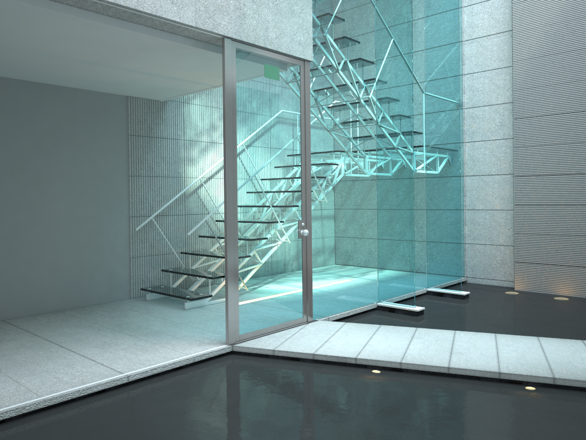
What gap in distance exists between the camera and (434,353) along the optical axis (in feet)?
10.3

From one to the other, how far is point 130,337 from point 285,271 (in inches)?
47.2

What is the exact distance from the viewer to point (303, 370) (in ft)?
9.95

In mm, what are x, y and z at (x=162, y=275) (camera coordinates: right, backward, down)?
(-1362, -5283, 758)

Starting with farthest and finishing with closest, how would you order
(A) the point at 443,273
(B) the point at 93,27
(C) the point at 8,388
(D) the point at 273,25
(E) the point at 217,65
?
(A) the point at 443,273 > (E) the point at 217,65 > (D) the point at 273,25 > (B) the point at 93,27 > (C) the point at 8,388

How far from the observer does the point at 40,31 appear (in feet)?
10.1

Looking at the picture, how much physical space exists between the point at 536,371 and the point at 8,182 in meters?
4.11

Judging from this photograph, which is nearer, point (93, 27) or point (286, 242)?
point (93, 27)

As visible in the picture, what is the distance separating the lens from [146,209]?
5.15 m

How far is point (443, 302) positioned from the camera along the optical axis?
4931 millimetres

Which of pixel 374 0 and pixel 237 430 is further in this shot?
pixel 374 0

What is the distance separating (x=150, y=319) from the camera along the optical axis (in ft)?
13.5

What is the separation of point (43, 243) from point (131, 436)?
272cm

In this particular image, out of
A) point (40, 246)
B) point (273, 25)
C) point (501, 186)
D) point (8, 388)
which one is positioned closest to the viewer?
point (8, 388)

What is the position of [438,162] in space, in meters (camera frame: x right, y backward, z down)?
(1.51, -5.29, -0.42)

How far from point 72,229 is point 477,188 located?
441cm

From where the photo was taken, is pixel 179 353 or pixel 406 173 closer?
pixel 179 353

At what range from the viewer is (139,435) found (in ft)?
7.32

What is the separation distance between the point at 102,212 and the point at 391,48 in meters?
3.08

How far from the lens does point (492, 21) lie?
5832 mm

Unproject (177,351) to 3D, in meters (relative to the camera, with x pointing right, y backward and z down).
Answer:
(-0.74, -3.26, 0.96)

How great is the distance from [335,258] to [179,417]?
211 centimetres

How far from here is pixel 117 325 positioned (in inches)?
156
